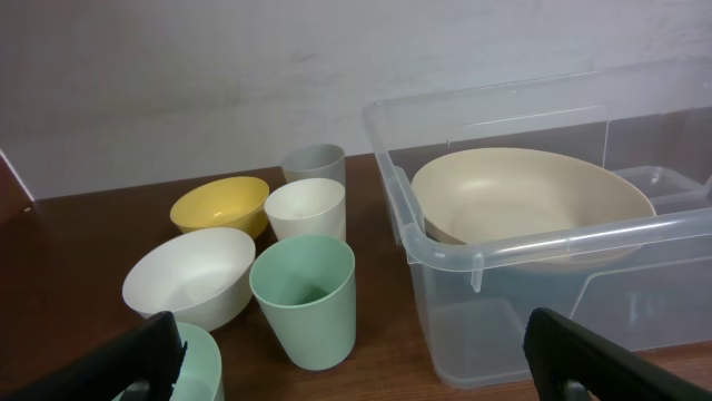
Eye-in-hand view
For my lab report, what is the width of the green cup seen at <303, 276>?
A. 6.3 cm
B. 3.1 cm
A
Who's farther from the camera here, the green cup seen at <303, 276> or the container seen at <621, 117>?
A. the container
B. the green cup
A
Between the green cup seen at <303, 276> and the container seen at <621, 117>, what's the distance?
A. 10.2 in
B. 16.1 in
B
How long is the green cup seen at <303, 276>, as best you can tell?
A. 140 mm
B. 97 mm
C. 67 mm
B
